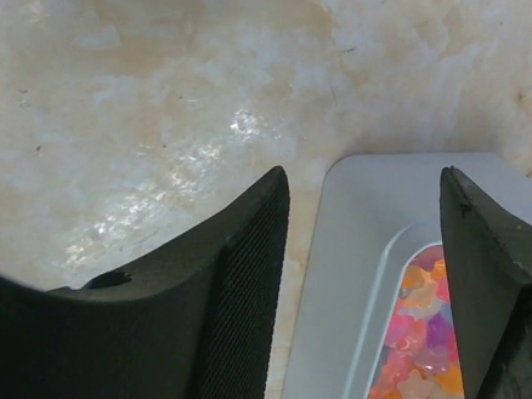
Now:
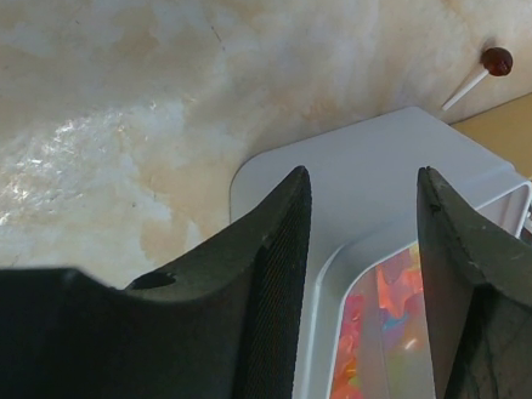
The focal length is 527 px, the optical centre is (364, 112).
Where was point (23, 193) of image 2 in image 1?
[177, 180]
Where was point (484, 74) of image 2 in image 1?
out of view
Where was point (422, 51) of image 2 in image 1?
[492, 140]
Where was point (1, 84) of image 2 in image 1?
[188, 98]
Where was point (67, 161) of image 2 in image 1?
[211, 164]
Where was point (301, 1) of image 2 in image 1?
[400, 80]
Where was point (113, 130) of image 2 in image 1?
[247, 148]
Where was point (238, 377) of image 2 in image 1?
on the gripper
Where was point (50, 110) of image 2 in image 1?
[211, 124]
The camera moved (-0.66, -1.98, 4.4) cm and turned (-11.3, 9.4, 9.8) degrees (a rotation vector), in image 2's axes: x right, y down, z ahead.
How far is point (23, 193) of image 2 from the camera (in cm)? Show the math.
Match in image 1: (177, 180)
Lens distortion: small
Corrected for the turn = (177, 180) rotated by (11.3, -9.4, -9.8) degrees = (83, 118)
Parallax in y = 118 - 193 = -75 px
Pixels from centre = 118 - 112 = 6 px
Depth = (focal length * move down - pixels from centre * move ahead) / parallax = (527 * (-1.98) - 6 * 4.4) / (-75) = (-1043.46 - 26.4) / (-75) = -1069.86 / (-75) = 14.3 cm
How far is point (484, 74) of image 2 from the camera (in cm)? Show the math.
Match in image 1: out of view, so can't triangulate
Estimated depth ≈ 25.5 cm
